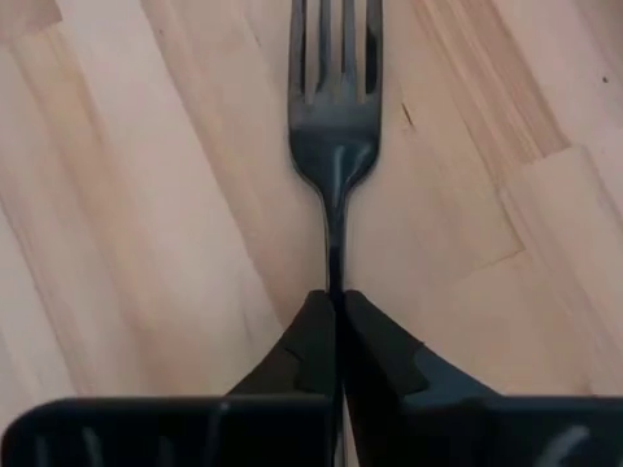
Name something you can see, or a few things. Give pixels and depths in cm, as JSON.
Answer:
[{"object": "all-dark fork", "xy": [336, 78], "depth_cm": 10.7}]

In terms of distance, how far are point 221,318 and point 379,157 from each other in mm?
60

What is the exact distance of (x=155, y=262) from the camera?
0.360 ft

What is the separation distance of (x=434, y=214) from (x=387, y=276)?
21 millimetres

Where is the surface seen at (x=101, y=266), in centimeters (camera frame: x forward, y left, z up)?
(11.0, 5.6, -0.9)

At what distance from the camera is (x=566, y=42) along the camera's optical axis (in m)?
0.115

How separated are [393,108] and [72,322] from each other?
103mm

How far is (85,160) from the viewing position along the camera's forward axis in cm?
11.2

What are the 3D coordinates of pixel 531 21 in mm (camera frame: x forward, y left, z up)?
(115, -60, 58)

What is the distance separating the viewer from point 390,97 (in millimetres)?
113

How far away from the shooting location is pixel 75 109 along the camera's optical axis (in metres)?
0.113

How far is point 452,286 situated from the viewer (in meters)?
0.110

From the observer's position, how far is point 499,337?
4.30 inches

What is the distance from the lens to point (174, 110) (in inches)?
4.44

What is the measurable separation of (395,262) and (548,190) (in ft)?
0.148
